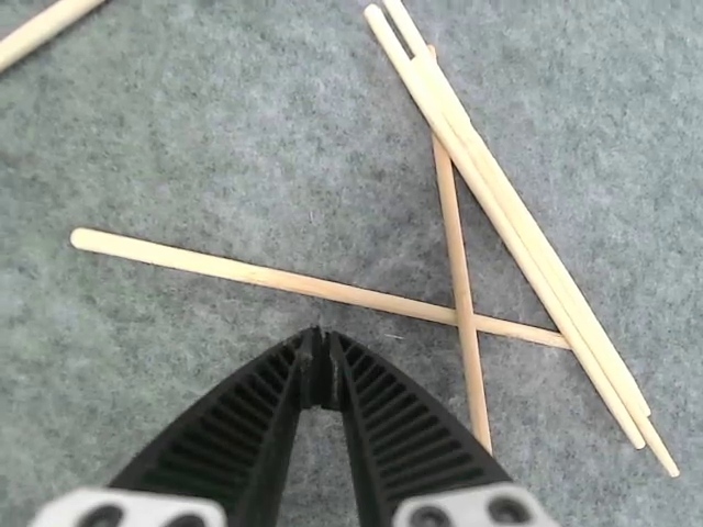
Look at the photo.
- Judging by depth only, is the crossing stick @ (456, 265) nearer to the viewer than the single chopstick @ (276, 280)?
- No.
